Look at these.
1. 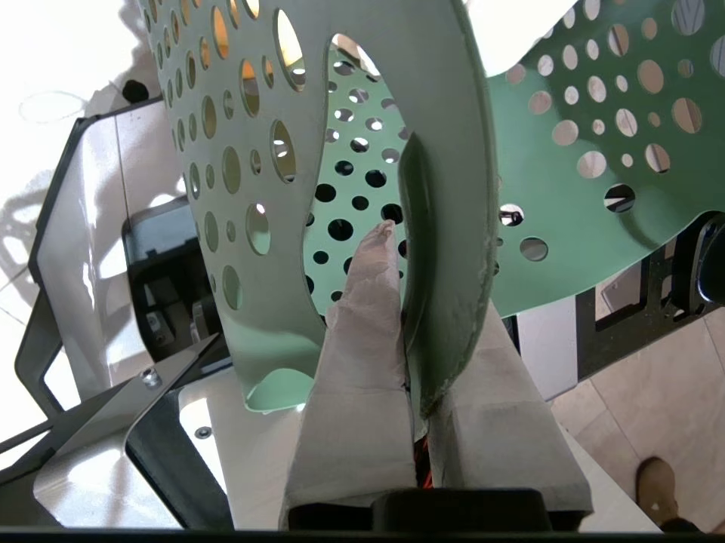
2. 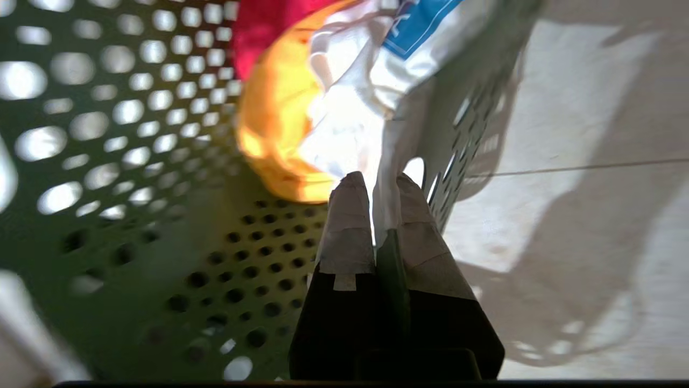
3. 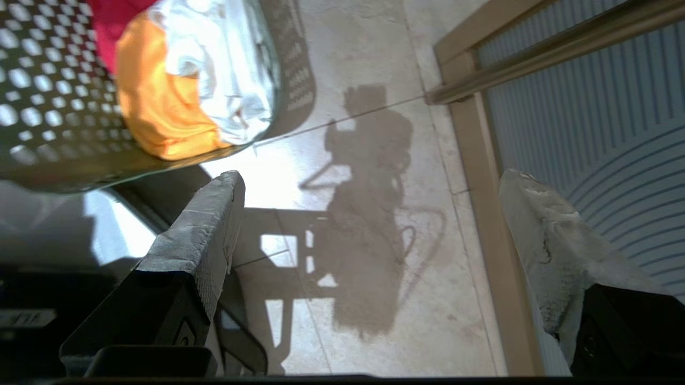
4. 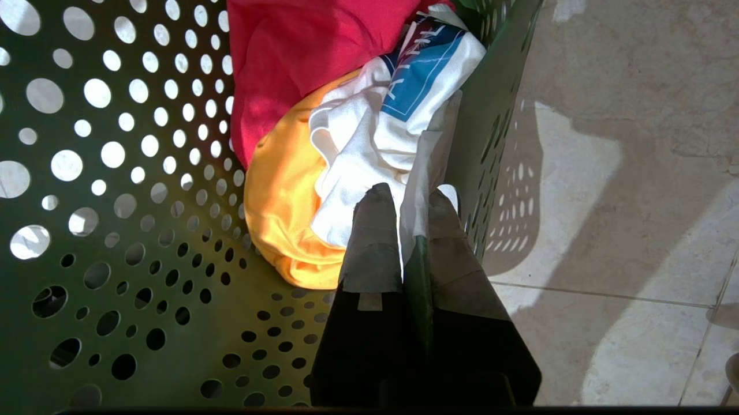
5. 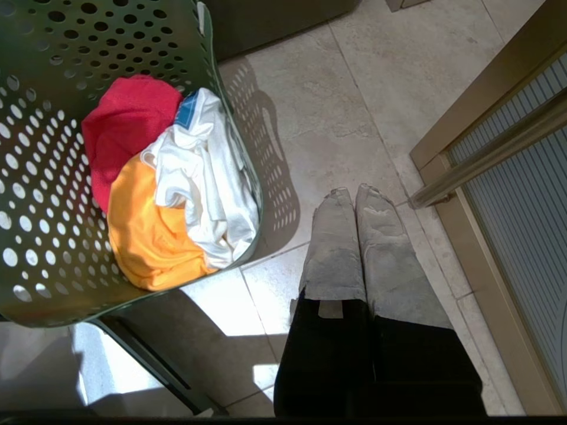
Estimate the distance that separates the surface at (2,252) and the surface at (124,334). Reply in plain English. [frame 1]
Close to 13.0 in.

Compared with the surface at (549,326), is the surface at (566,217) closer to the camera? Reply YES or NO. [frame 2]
YES

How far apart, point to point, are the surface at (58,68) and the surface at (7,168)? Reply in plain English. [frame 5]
It's about 7.6 in.

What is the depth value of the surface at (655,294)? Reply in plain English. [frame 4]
That's 15.8 in.

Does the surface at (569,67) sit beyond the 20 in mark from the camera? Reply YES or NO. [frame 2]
NO

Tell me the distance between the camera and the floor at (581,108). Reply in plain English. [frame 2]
I'd estimate 13.4 in.

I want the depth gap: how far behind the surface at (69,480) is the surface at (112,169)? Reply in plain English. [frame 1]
7.9 in behind.

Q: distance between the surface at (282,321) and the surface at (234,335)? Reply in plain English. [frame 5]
About 3.3 in.

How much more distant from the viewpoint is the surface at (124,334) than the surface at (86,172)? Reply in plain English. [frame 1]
3.0 in, approximately.

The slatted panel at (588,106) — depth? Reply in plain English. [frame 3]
Close to 14.7 in.

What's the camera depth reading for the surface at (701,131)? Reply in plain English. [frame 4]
It's roughly 13.4 in from the lens.

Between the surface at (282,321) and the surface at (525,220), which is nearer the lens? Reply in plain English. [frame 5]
The surface at (525,220) is closest.

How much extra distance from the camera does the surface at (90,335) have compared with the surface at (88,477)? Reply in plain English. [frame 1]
I'd say 10.2 in.

